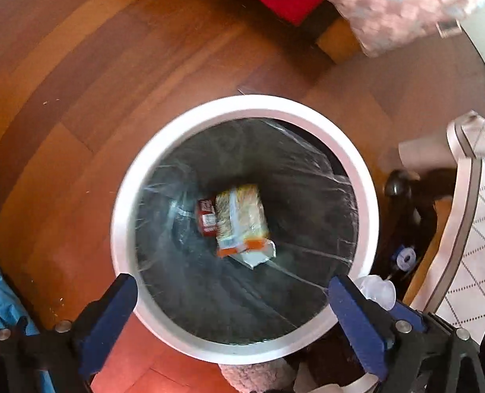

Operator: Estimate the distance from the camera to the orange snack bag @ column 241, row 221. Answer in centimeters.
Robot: Roughly 32.8 centimetres
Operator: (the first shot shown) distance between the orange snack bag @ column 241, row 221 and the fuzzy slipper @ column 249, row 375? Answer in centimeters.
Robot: Roughly 32.9 centimetres
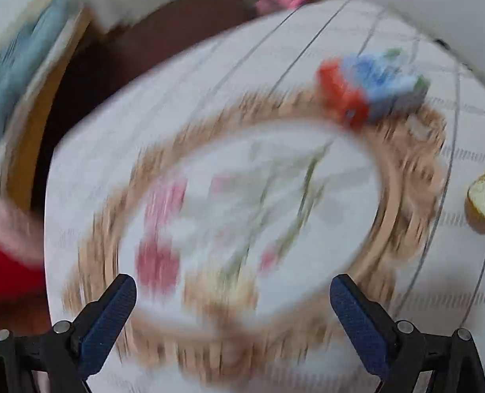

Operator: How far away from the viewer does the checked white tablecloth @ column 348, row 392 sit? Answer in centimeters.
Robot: Roughly 9.7 centimetres
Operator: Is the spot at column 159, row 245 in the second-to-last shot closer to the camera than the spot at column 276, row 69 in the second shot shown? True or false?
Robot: False
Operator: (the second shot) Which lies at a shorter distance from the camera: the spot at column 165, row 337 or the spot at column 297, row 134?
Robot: The spot at column 165, row 337
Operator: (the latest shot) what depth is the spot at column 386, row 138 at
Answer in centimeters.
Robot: Roughly 15.1 centimetres
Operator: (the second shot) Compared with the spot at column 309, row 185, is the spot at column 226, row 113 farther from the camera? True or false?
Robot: True
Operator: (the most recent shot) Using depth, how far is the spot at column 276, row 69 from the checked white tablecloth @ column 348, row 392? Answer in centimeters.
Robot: Roughly 26.3 centimetres
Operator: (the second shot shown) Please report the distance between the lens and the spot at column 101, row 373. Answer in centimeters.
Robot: Roughly 14.0 centimetres
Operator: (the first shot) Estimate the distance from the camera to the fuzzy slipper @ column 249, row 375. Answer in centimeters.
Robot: Roughly 38.9 centimetres
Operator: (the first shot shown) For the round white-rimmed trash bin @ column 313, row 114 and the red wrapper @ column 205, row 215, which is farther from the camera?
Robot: The red wrapper
